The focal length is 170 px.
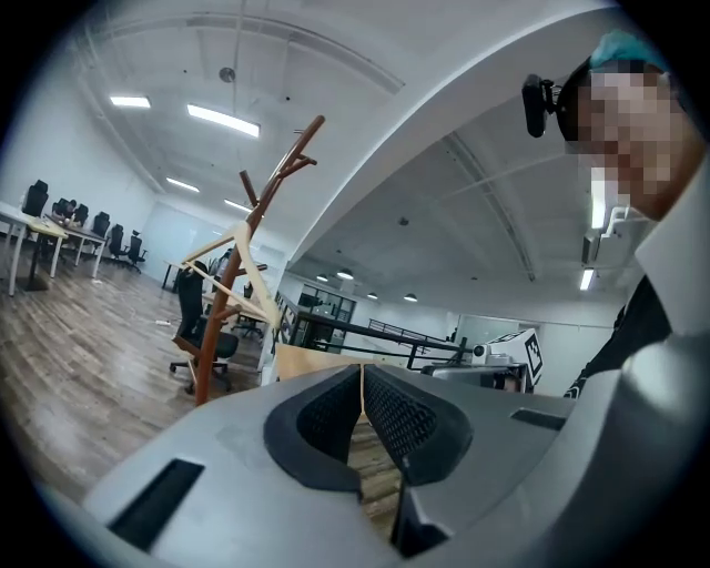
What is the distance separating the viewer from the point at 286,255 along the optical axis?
5410 millimetres

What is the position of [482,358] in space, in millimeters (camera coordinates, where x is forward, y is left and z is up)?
(194, -177, -108)

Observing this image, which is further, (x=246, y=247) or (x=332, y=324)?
(x=332, y=324)

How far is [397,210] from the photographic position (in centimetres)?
312.9

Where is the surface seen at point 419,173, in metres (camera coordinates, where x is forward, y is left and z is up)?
(2.187, -0.948, 1.662)

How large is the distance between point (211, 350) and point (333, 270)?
5.61 meters

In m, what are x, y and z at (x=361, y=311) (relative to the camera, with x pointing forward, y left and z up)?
(6.106, -0.144, -1.033)

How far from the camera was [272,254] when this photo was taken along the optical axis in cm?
522.3

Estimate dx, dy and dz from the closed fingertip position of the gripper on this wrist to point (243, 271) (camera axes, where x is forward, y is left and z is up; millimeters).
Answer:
(262, 292, 83)

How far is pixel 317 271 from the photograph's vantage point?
5.75 metres

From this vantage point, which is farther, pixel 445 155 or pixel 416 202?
pixel 416 202

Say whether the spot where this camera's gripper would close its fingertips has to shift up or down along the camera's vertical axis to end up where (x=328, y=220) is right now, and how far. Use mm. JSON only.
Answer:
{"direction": "up", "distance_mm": 865}

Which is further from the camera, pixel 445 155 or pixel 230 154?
pixel 230 154

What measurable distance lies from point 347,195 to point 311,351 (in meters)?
1.41

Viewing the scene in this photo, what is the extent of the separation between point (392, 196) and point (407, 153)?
2.13m

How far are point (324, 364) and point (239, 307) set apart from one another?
879mm

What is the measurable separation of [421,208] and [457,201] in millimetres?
677

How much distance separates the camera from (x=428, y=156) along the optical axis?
1861 millimetres

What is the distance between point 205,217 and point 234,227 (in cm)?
636.9

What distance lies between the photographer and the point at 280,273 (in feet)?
17.28

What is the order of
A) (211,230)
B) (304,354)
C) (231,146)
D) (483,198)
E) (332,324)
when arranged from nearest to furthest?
(304,354), (332,324), (483,198), (231,146), (211,230)

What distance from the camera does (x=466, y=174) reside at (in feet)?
6.17

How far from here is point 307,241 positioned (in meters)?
3.06

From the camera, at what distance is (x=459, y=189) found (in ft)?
7.09

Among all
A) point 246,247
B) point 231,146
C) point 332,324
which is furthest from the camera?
point 231,146

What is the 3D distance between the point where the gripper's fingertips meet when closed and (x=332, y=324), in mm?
1539

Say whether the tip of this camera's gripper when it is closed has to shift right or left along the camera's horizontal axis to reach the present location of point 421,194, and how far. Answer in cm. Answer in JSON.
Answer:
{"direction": "right", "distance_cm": 108.3}
